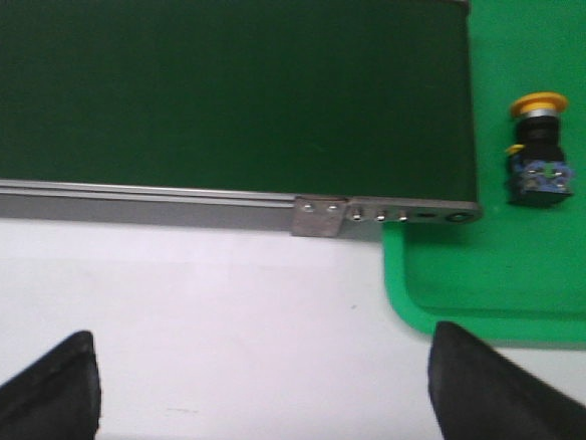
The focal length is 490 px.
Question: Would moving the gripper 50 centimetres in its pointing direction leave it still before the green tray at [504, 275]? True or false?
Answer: false

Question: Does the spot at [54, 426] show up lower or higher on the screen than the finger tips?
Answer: lower

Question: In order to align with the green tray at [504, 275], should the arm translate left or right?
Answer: right

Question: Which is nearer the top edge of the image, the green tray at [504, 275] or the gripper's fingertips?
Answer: the green tray at [504, 275]

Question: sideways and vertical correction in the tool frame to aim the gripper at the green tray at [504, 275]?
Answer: 16.6 centimetres to the right; 8.2 centimetres down

